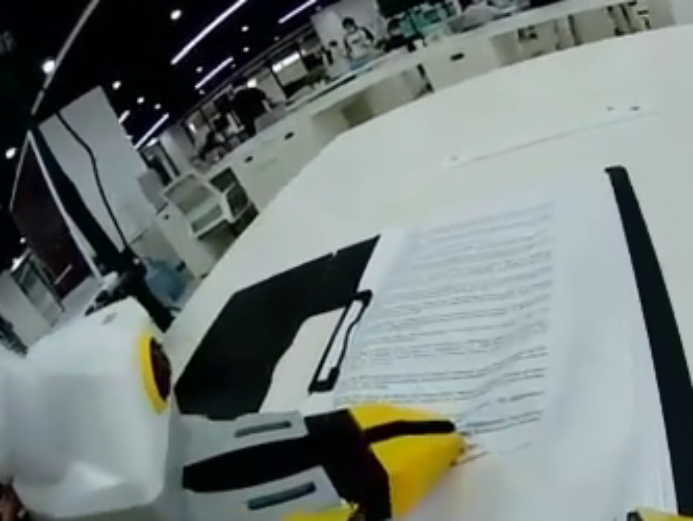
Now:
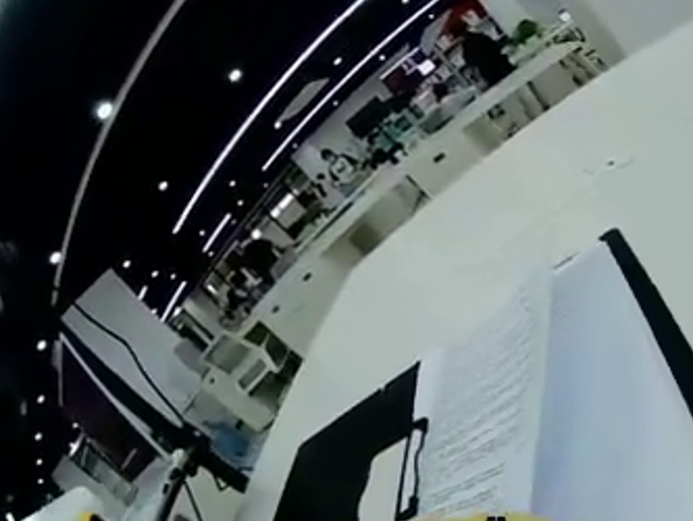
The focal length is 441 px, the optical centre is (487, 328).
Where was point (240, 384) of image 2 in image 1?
[192, 226]
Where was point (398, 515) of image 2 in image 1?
[314, 384]
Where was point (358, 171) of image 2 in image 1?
[372, 49]
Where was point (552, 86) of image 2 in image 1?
[591, 27]
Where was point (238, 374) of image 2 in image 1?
[193, 216]
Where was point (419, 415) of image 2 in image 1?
[363, 288]
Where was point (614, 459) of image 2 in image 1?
[562, 387]
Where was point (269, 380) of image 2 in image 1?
[221, 228]
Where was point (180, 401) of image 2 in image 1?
[130, 230]
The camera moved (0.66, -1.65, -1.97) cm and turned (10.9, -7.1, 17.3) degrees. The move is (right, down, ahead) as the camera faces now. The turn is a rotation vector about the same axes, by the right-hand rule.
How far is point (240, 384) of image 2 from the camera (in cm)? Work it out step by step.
In image 1: (192, 226)
Lens distortion: too large to triangulate
Estimated depth ≈ 308.3 cm
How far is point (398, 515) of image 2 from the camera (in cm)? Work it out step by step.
In image 1: (314, 384)
Lens distortion: too large to triangulate
Estimated depth ≈ 29.5 cm
